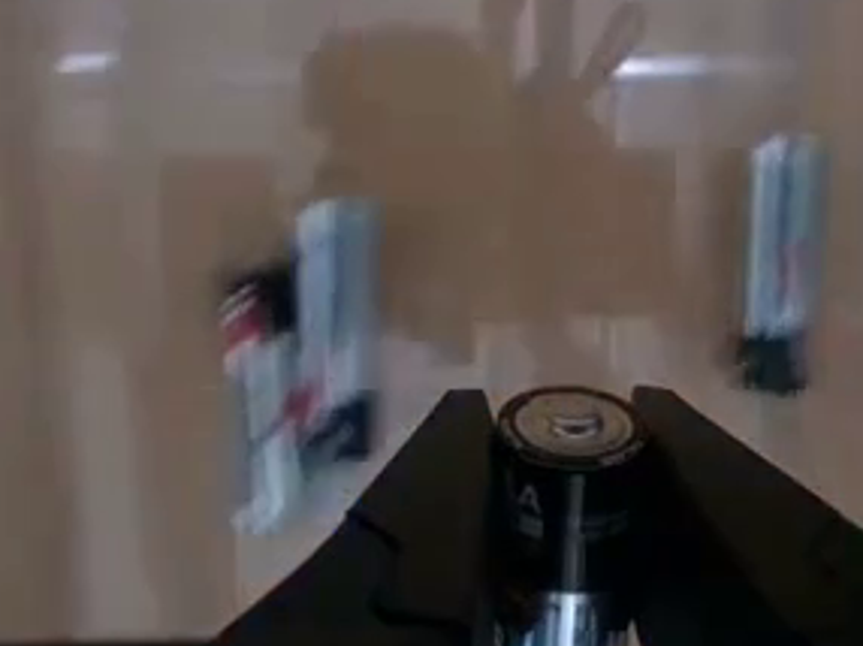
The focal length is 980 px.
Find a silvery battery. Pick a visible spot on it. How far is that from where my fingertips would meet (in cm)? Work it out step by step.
Where the fingertips would meet: at (555, 436), depth ~ 11.0 cm
Silvery battery: at (792, 161), depth ~ 19.8 cm
Forward = object depth - fingertip depth = 19.8 - 11.0 = 8.8 cm
Right of the fingertips ~ 5.6 cm
Down from the fingertips ~ -4.0 cm
Straight-line distance = sqrt(forward**2 + right**2 + down**2) = sqrt(8.8**2 + 5.6**2 + (-4.0)**2) = 11.2 cm
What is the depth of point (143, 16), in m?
0.184
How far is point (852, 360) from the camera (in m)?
0.205
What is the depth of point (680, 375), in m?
0.203
